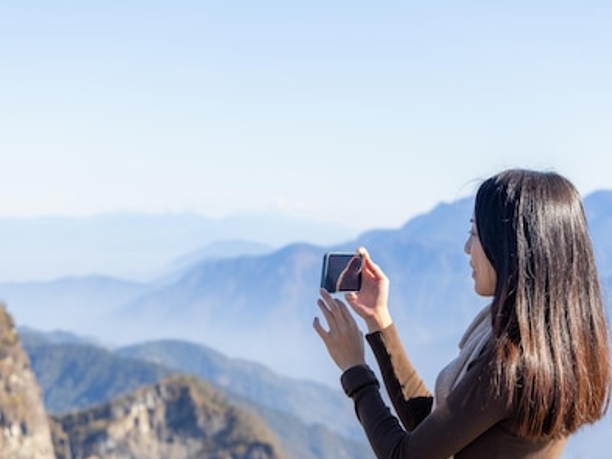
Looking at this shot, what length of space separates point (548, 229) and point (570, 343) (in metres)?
0.26

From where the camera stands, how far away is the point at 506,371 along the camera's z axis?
6.81ft

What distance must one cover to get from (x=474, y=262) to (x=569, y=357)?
0.31 metres

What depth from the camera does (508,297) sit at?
2164 mm

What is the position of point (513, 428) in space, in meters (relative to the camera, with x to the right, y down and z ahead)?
(0.45, 0.44, 2.14)

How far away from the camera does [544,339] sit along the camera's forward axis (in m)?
2.13

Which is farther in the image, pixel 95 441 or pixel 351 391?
pixel 95 441

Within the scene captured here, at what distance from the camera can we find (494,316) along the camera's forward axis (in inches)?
85.6

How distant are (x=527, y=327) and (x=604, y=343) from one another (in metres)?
0.23

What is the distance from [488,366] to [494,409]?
0.09 metres

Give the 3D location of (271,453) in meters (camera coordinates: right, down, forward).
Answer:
(-2.70, 17.69, 77.19)

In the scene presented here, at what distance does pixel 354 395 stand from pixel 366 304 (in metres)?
0.24

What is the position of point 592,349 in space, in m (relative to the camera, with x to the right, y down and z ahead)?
(0.64, 0.27, 2.21)

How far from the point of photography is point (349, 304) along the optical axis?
240 cm

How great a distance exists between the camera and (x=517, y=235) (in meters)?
2.16

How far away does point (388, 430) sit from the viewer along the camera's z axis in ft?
7.11

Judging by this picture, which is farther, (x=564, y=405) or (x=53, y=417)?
(x=53, y=417)

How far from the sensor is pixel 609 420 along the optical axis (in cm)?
274

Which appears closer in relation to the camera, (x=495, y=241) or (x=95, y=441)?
(x=495, y=241)

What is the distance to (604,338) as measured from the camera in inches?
87.6

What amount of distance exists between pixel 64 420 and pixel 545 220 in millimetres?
80595
